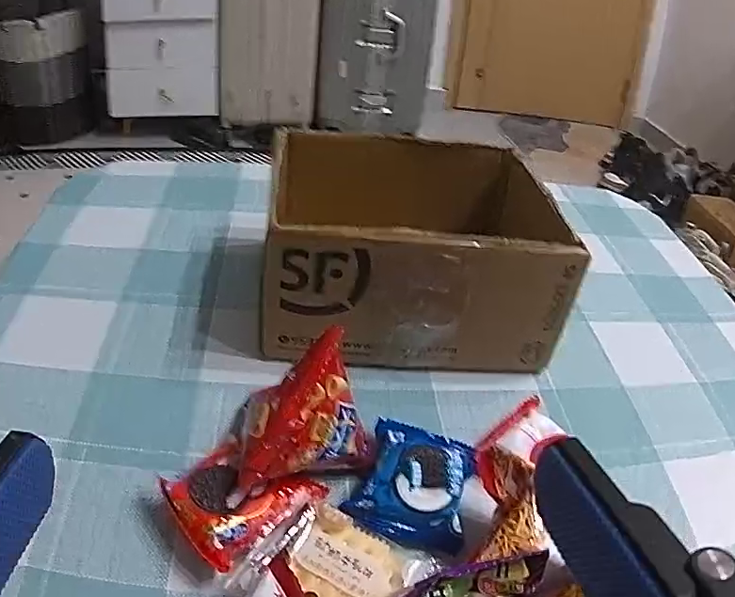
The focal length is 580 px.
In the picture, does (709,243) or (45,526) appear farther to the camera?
(709,243)

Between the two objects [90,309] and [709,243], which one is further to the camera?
[709,243]

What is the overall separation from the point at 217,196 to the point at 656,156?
2.10 metres

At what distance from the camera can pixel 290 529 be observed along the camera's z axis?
0.30 metres

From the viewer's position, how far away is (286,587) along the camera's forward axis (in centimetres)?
26.6

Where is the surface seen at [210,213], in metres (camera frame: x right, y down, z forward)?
(-0.172, -0.093, 0.619)

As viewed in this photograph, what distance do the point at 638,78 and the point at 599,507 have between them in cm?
310.9

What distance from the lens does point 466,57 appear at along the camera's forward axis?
246.6cm

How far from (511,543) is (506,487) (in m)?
0.05

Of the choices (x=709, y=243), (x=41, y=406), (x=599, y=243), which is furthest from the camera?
(x=709, y=243)

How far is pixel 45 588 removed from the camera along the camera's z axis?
262 millimetres

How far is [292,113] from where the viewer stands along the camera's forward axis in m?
1.93

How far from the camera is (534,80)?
2.57 m

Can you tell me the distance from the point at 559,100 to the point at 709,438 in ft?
8.38

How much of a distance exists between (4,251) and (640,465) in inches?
59.22

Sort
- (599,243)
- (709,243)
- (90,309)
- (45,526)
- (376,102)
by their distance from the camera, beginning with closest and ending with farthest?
(45,526)
(90,309)
(599,243)
(709,243)
(376,102)

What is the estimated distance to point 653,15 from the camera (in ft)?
7.98

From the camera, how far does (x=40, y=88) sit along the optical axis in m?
1.72

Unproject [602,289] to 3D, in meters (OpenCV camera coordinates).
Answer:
(0.255, -0.008, 0.592)

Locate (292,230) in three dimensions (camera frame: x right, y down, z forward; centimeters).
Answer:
(-4.9, -4.4, 37.7)

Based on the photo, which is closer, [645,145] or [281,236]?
[281,236]

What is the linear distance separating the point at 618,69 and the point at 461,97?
87.7 cm

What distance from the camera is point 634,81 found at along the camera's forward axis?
2634 mm
